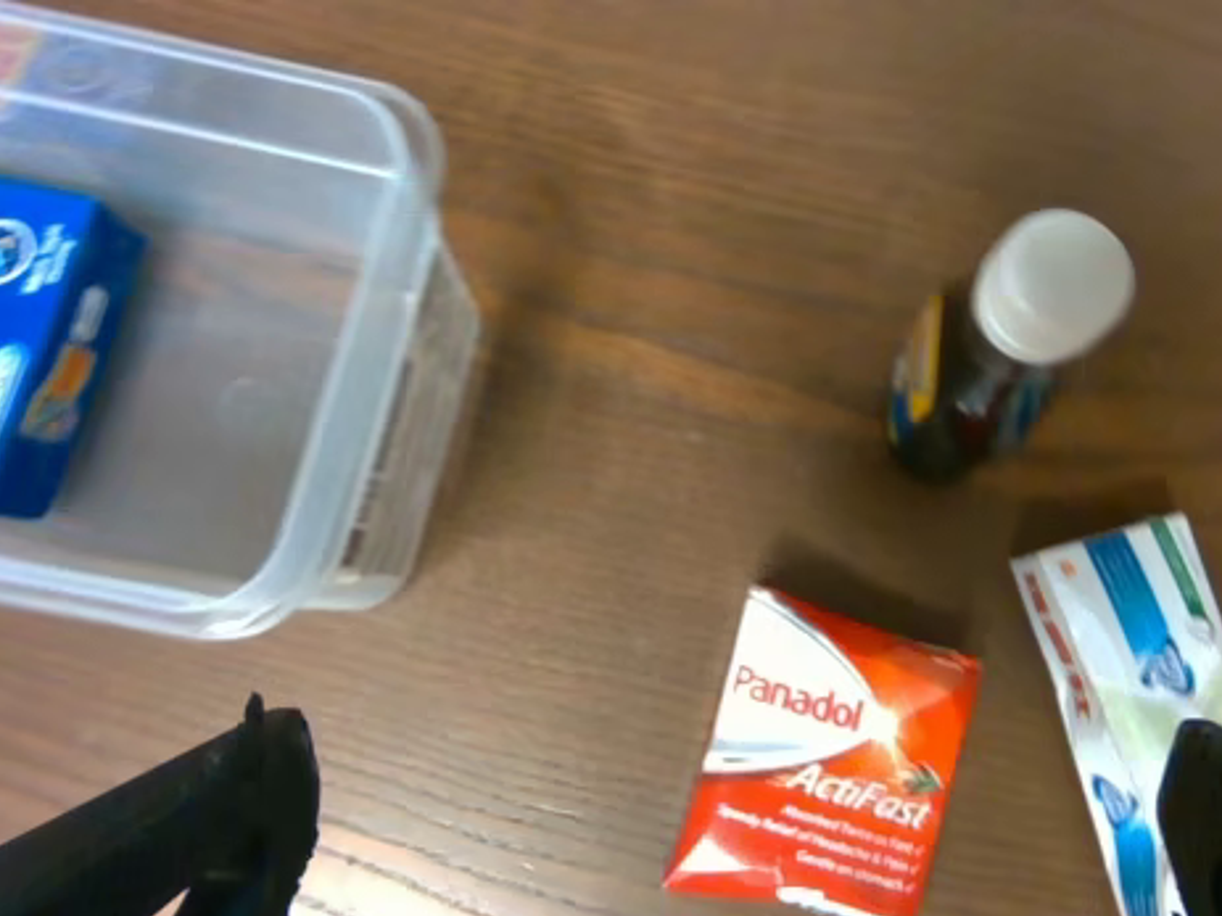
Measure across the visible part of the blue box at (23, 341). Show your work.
Actual span ~ 10.1 cm
Edges: (23, 183), (23, 516)
Span in the image = 516 - 183 = 333 px
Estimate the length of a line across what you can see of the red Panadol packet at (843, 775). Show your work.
Actual span ~ 6.7 cm
Edges: (712, 737), (943, 804)
Span in the image = sqrt((943 - 712)**2 + (804 - 737)**2) = 241 px
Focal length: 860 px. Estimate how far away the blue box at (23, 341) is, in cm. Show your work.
Distance = focal length * actual span / span in the image = 860 * 10.1 / 333 = 26.1 cm
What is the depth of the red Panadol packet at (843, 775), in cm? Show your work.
Distance = focal length * actual span / span in the image = 860 * 6.7 / 241 = 23.9 cm
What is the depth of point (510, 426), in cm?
28.8
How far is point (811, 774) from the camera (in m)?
0.234
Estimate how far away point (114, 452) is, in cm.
27.7
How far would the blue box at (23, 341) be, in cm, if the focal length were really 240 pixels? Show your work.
Distance = focal length * actual span / span in the image = 240 * 10.1 / 333 = 7.3 cm
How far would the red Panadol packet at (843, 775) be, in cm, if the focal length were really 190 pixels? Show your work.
Distance = focal length * actual span / span in the image = 190 * 6.7 / 241 = 5.3 cm
